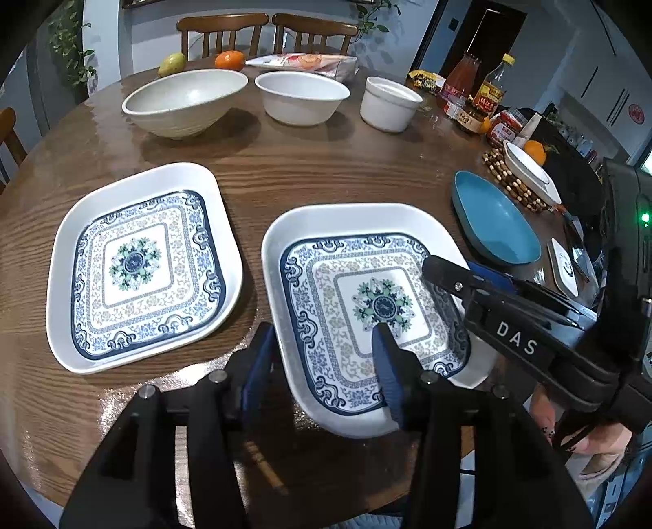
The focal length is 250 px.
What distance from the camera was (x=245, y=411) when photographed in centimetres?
6.3

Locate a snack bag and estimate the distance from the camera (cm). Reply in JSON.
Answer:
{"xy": [306, 61], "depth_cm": 34.6}

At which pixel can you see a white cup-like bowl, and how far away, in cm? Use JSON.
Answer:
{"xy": [388, 103], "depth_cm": 26.4}

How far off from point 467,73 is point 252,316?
681 millimetres

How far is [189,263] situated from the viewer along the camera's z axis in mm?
143

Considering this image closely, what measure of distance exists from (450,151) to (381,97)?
0.157 m

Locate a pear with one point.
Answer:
(171, 63)

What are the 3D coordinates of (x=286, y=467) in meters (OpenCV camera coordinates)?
(-0.021, 0.103, 0.095)

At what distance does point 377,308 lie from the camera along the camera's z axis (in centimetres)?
15.5

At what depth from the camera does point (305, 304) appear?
146 millimetres

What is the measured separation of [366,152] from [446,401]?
0.864 ft

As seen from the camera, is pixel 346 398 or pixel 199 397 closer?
pixel 199 397

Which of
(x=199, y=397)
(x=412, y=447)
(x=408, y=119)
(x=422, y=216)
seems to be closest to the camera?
(x=199, y=397)

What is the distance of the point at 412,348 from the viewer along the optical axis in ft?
0.475

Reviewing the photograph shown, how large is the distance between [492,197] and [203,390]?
35.1cm

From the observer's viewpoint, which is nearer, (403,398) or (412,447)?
(403,398)

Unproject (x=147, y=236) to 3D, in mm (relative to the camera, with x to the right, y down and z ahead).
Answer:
(-128, -21, 144)

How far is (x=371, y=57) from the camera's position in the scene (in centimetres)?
113.3

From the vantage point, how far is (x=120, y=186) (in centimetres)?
14.3

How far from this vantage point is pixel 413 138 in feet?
1.055
